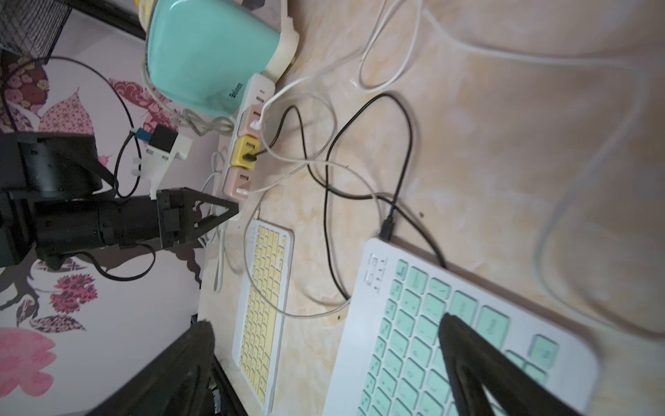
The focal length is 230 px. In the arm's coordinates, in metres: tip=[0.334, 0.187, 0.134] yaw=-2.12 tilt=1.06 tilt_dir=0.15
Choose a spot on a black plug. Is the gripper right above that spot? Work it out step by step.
Black plug: pixel (388, 227)
Spot straight below the gripper: (445, 307)
Error right in the picture ≈ -0.041 m
Error up in the picture ≈ 0.058 m
Picture right, in the arm's axes = (cos(yaw), sin(yaw)) = (cos(-2.12), sin(-2.12)) = (-0.522, -0.853)
Picture up, in the arm's axes = (-sin(yaw), cos(yaw)) = (0.853, -0.522)
Move = error right × picture right + error up × picture up = -0.041 × (-0.522, -0.853) + 0.058 × (0.853, -0.522) = (0.071, 0.005) m
Target = tip + move = (0.334, 0.187) + (0.071, 0.005) = (0.405, 0.192) m
Distance to move = √(0.071² + 0.005²) = 0.071 m
Lined up (within 0.02 m)? 0.071 ≥ 0.02, so no
